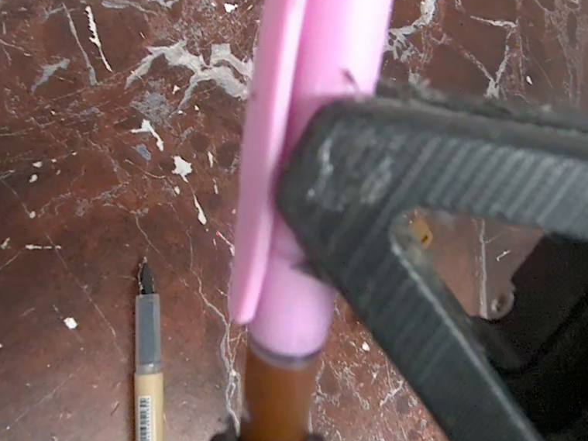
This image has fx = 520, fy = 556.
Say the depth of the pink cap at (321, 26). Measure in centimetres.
6.2 centimetres
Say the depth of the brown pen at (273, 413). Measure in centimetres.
8.6 centimetres
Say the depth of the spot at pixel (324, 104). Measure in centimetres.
6.4 centimetres
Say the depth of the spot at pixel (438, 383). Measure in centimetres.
7.2 centimetres
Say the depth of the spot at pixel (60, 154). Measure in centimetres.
22.5 centimetres
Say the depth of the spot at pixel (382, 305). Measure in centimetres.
6.9 centimetres
